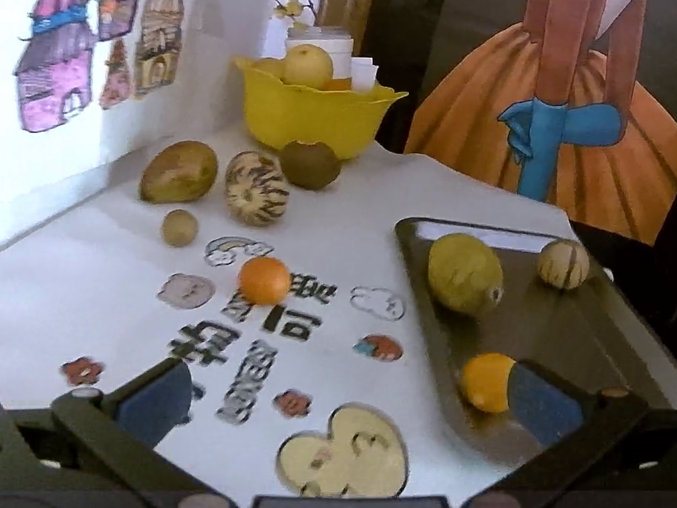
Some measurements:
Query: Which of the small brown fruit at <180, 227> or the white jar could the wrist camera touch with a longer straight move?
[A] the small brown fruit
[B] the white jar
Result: [B] the white jar
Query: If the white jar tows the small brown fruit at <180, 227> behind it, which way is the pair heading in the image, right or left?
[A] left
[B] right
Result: [B] right
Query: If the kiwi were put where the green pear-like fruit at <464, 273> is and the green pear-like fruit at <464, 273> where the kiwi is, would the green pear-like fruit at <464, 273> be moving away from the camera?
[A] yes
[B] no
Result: [A] yes
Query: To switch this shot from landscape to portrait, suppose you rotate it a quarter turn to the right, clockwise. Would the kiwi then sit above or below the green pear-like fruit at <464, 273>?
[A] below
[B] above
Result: [B] above
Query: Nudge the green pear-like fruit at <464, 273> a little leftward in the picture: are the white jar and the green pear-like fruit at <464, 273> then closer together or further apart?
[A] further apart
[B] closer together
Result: [B] closer together
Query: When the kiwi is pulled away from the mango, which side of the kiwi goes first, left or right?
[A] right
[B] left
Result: [A] right
